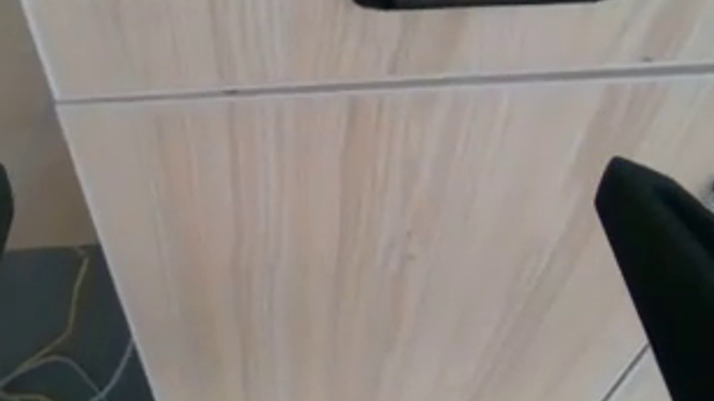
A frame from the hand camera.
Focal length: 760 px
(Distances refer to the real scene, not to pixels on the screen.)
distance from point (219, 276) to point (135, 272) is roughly 2.7 in
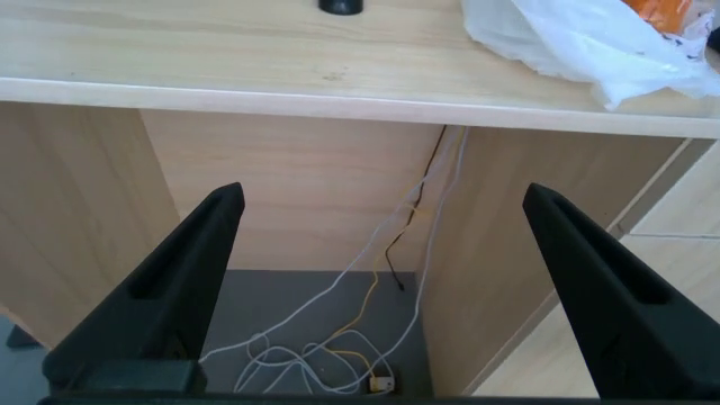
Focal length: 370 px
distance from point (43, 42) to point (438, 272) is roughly 37.0 in
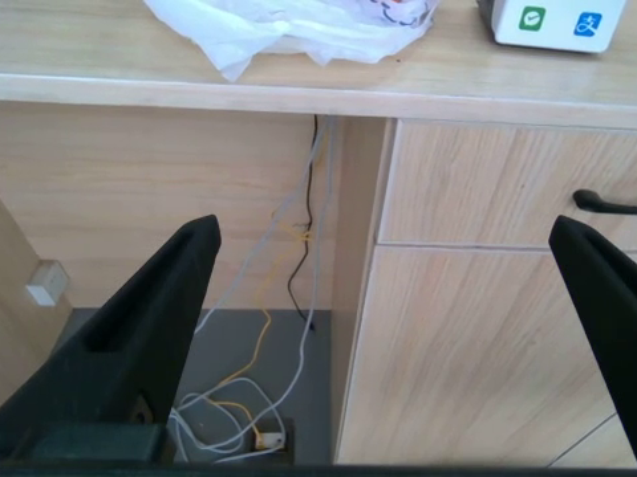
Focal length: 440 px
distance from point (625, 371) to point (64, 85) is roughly 12.8 in
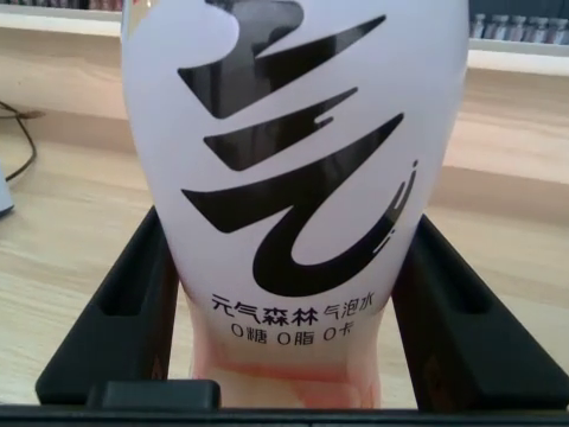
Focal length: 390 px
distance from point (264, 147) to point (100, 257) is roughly 13.9 in
